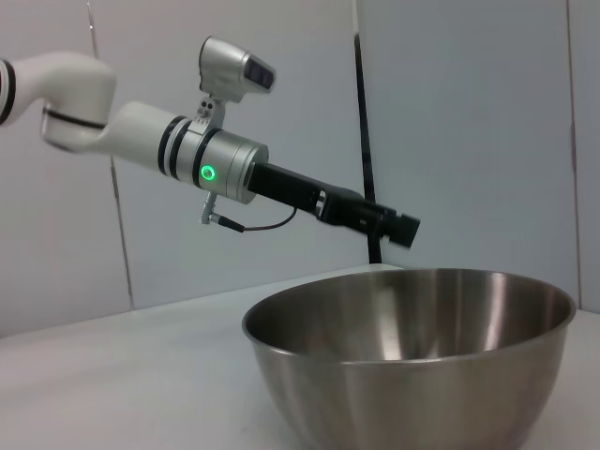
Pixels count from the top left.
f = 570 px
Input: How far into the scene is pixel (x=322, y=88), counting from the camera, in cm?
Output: It's roughly 90.1 centimeters from the lens.
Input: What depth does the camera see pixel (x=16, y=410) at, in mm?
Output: The camera is 509 millimeters from pixel (x=16, y=410).
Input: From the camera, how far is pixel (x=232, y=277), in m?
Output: I'd say 0.876 meters.
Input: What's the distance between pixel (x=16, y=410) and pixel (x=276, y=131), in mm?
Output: About 523 millimeters, straight-line.
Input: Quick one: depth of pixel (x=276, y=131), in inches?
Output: 34.4 inches, roughly.
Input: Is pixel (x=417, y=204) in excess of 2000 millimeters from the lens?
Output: nope
